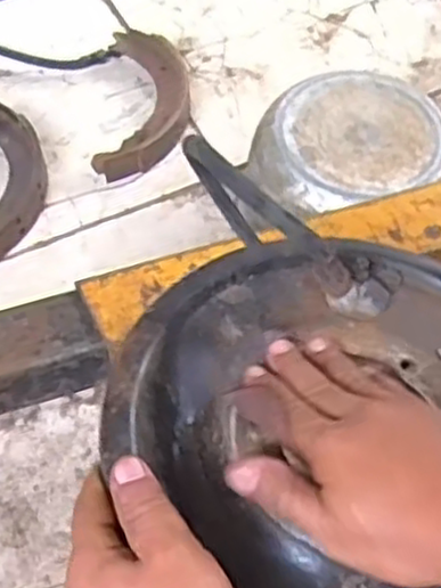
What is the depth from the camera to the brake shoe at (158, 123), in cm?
97.8
